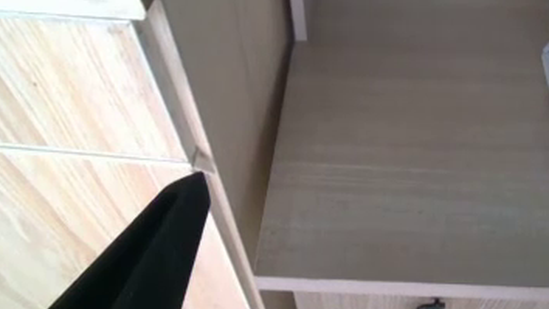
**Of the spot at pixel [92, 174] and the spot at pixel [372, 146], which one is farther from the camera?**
spot at pixel [372, 146]

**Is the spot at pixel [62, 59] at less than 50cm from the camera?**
yes

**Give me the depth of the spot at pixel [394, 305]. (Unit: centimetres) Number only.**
50.2

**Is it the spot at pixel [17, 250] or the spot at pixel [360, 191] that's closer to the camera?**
spot at pixel [360, 191]

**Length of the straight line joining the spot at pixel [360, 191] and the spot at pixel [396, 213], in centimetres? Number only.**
4.3

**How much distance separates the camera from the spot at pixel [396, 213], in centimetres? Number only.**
48.5

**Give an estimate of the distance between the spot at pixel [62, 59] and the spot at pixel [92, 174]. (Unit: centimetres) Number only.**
12.7

